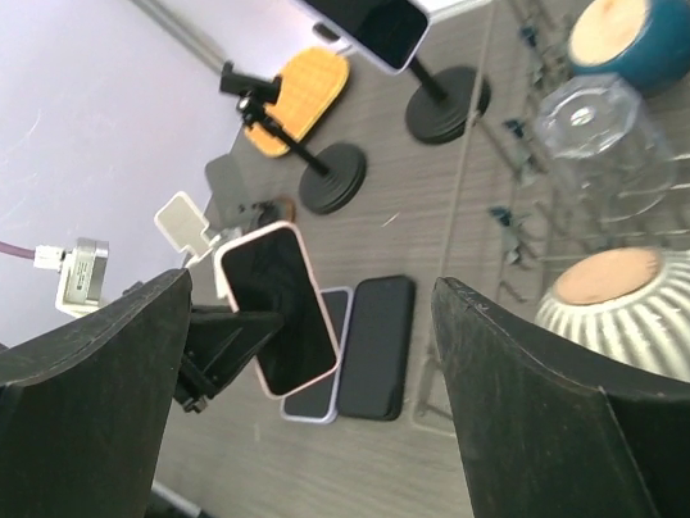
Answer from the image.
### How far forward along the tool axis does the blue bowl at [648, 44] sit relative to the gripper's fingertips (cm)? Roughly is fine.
25 cm more.

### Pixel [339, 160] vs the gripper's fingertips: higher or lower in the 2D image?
In the 2D image, pixel [339, 160] appears higher than the gripper's fingertips.

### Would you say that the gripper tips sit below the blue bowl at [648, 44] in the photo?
Yes.

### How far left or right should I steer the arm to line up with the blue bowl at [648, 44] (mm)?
235 mm right.

